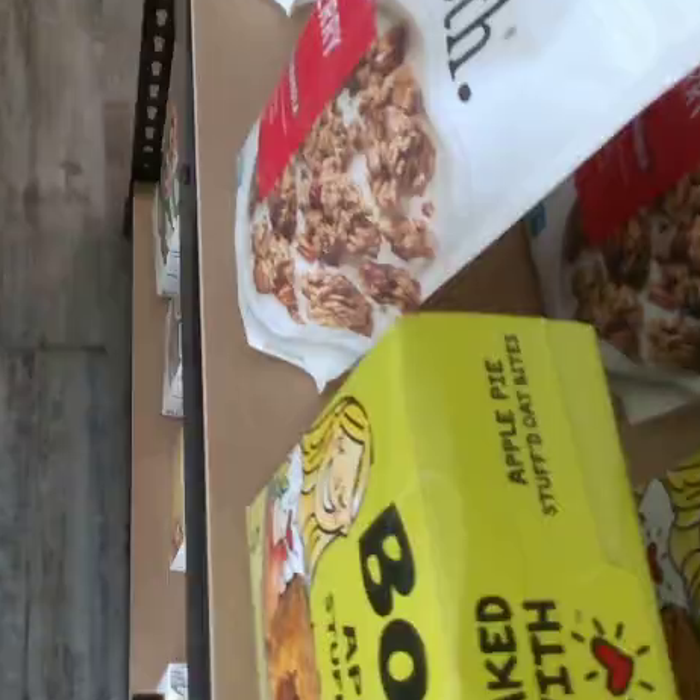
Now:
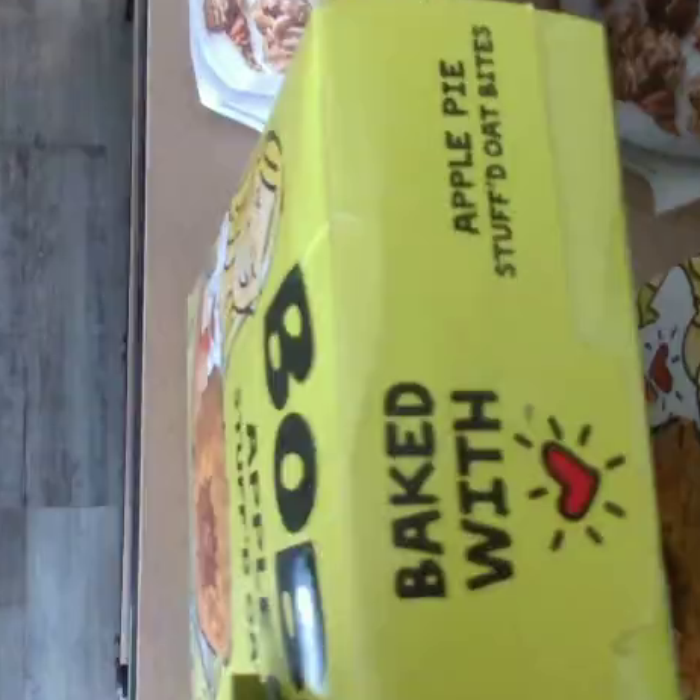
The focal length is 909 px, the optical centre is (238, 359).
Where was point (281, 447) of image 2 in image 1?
[385, 646]
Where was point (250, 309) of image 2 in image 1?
[341, 532]
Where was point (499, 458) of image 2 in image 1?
[562, 651]
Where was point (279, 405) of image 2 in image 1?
[382, 612]
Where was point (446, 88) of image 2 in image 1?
[491, 379]
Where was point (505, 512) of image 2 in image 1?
[570, 692]
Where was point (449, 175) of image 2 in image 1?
[501, 441]
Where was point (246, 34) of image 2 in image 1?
[292, 297]
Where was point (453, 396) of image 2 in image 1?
[524, 605]
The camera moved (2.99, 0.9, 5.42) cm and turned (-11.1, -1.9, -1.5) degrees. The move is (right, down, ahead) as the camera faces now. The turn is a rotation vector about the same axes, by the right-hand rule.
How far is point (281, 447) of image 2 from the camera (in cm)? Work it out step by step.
In image 1: (385, 646)
Lens distortion: small
Corrected for the turn = (385, 646) rotated by (11.1, 1.9, 1.5) degrees = (404, 466)
Shift in x = 404 - 281 = 123 px
Pixels from centre = 404 - 238 = 166 px
Depth = (focal length * move right - pixels from centre * move ahead) / shift = (909 * 2.99 - 166 * 5.42) / 123 = (2717.91 - 899.72) / 123 = 1818.19 / 123 = 14.8 cm
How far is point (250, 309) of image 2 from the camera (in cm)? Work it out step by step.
In image 1: (341, 532)
Lens distortion: small
Corrected for the turn = (341, 532) rotated by (11.1, 1.9, 1.5) degrees = (367, 357)
Shift in x = 367 - 250 = 117 px
Pixels from centre = 367 - 238 = 129 px
Depth = (focal length * move right - pixels from centre * move ahead) / shift = (909 * 2.99 - 129 * 5.42) / 117 = (2717.91 - 699.18) / 117 = 2018.73 / 117 = 17.3 cm
